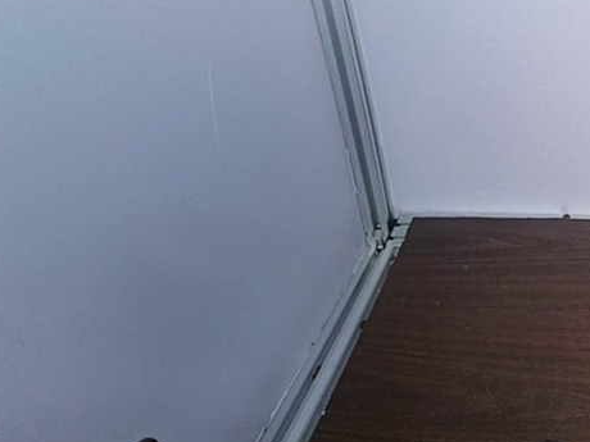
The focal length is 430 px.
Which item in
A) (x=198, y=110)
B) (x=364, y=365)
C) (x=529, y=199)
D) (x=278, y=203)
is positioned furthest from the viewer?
(x=529, y=199)

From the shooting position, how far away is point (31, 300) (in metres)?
0.165

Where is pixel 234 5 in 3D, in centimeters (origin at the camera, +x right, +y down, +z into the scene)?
(-4.8, -16.1, 29.6)

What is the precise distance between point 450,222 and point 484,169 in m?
0.071

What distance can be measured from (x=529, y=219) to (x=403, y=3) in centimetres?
26.6

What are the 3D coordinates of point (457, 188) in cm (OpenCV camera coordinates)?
(18.6, -3.8, 47.1)

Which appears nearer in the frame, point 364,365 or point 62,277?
point 62,277

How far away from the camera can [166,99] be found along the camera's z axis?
241 millimetres

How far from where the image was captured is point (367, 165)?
19.19 inches

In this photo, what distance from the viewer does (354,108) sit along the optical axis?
46.0cm

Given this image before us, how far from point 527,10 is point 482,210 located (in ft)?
0.761

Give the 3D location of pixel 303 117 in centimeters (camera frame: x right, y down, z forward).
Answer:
(0.7, -9.5, 38.7)

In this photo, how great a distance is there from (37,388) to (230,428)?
15.0 centimetres

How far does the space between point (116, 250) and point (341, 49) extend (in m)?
0.329

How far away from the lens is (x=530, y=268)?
34.2 cm

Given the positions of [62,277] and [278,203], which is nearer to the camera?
[62,277]

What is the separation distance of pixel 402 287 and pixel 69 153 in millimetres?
291

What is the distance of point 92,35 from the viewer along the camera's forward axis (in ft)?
0.633

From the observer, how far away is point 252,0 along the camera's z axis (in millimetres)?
315

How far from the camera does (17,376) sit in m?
0.154

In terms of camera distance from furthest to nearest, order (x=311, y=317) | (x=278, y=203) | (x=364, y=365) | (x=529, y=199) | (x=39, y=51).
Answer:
1. (x=529, y=199)
2. (x=311, y=317)
3. (x=278, y=203)
4. (x=364, y=365)
5. (x=39, y=51)

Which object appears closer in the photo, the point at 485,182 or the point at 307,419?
the point at 307,419

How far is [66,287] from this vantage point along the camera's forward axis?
18.2 centimetres
